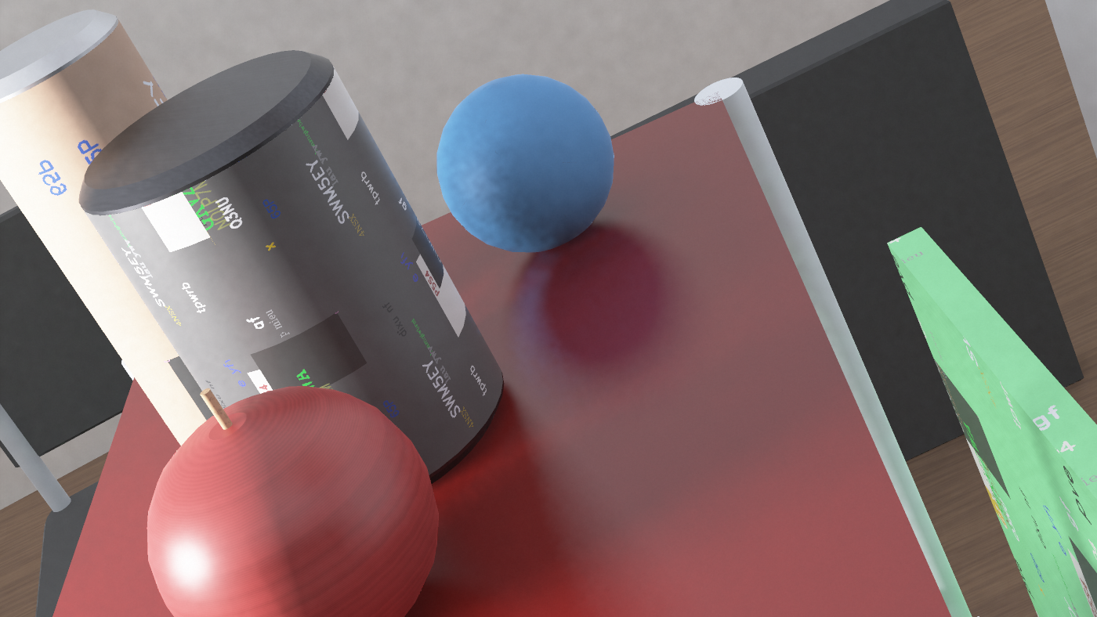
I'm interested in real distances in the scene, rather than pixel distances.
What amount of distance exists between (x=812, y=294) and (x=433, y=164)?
285.2 cm

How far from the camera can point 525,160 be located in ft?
1.629

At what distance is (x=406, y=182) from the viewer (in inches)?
134.93

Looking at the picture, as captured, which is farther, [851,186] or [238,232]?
[851,186]

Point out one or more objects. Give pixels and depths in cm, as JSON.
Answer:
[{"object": "can", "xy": [291, 254], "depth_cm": 40.4}]

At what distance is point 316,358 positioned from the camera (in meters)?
0.415

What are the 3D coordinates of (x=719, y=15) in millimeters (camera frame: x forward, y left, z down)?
(3449, -360, -617)

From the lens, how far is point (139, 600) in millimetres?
458

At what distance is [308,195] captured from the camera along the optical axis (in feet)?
1.322

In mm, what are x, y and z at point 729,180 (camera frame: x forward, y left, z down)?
(517, -57, -40)

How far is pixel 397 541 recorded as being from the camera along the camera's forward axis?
1.205 ft

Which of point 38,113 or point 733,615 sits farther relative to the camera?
point 38,113

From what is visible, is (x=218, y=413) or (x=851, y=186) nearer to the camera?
(x=218, y=413)

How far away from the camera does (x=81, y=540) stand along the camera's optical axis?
1.658ft

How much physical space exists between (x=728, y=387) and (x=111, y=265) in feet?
0.601

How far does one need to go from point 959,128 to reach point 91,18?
5.716 feet

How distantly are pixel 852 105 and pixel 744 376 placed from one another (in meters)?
1.681

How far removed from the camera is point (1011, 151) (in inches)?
113.32
